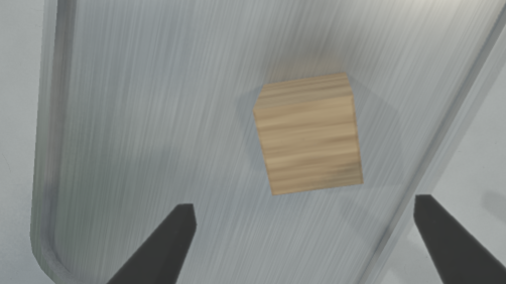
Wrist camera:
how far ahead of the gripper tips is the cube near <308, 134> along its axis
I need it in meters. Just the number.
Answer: 0.040
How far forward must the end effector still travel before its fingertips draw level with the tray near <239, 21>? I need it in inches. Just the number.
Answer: 3.2
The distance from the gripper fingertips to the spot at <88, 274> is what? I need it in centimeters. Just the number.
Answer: 19.2
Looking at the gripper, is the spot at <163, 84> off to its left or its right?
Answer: left
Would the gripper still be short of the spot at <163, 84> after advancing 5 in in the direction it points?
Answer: no
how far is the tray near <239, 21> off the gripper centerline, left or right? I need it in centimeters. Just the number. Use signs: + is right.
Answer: -2.9
